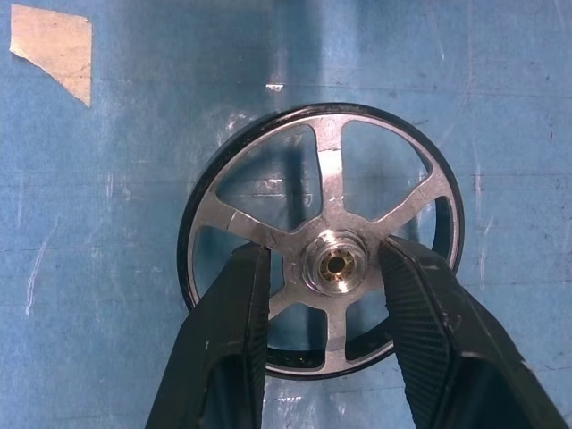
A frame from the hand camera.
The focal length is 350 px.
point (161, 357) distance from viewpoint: 12.0 centimeters
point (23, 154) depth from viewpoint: 11.3 centimeters
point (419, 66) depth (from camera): 13.7 centimeters
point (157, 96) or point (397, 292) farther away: point (157, 96)
